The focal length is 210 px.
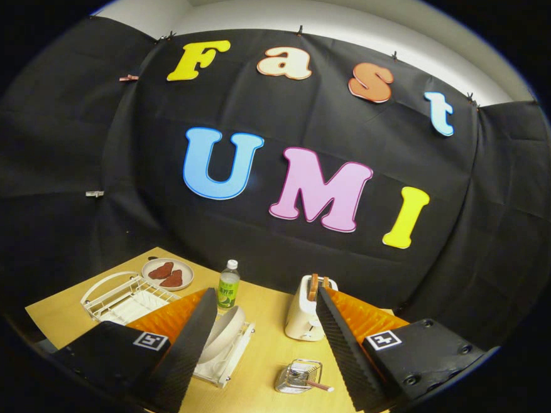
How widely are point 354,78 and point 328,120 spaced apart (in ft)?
1.039

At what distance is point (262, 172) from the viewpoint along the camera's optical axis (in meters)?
0.774

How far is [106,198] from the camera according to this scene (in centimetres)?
78.9

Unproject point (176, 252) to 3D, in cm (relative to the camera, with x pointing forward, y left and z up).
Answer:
(87.4, 46.9, -25.0)

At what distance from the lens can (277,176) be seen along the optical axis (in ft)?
2.535

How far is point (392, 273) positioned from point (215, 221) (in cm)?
84.9

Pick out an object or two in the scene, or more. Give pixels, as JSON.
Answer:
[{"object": "small white dish rack", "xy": [228, 361]}, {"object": "reddish-brown handle", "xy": [316, 385]}, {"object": "wooden counter", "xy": [259, 402]}]

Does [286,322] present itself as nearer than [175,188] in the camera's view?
Yes

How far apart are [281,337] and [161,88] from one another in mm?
1307

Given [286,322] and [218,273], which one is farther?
[218,273]

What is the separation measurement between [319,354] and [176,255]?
0.721m

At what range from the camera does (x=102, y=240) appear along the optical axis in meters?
0.756

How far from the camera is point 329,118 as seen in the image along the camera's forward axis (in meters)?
0.740

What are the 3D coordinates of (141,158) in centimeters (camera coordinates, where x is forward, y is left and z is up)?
(80.4, 63.7, 26.5)

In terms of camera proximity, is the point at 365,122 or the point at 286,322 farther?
the point at 365,122

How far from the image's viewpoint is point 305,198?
0.774 meters

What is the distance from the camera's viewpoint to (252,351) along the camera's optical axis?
0.409 metres

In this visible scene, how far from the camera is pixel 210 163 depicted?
783 mm
